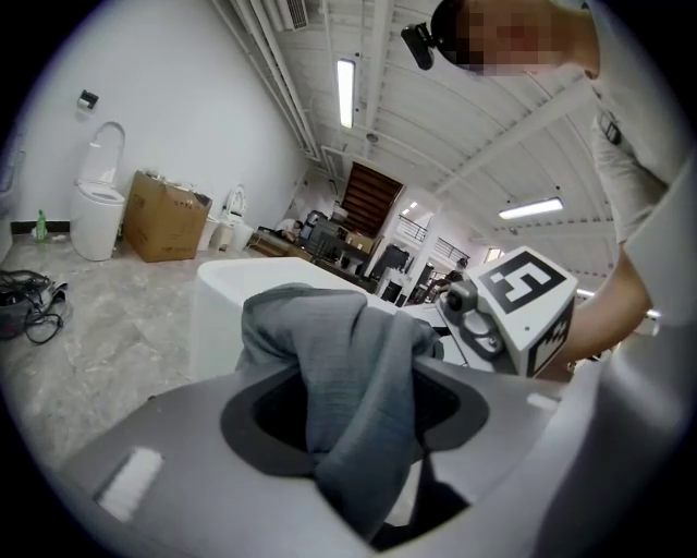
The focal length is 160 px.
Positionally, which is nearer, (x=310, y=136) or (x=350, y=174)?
(x=310, y=136)

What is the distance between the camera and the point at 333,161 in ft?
11.948

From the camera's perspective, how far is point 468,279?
0.405 feet

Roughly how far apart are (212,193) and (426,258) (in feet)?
12.817

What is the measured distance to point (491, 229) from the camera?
10.728ft

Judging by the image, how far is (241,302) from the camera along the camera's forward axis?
0.271 m

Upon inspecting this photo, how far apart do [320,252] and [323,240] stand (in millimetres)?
416

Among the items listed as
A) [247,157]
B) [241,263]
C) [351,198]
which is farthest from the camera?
[351,198]

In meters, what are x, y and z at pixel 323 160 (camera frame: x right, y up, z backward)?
(-0.722, 2.978, -3.625)

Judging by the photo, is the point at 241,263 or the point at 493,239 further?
the point at 493,239

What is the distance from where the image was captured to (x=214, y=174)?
1647 mm

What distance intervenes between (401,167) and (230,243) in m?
3.498

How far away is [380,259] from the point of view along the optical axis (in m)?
3.606

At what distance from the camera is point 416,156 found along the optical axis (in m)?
2.519

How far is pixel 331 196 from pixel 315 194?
591 mm

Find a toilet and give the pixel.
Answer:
(96, 207)

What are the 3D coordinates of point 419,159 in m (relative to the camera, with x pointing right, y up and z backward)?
(1.259, 2.216, -2.559)

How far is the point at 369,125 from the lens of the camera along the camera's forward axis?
1.995m
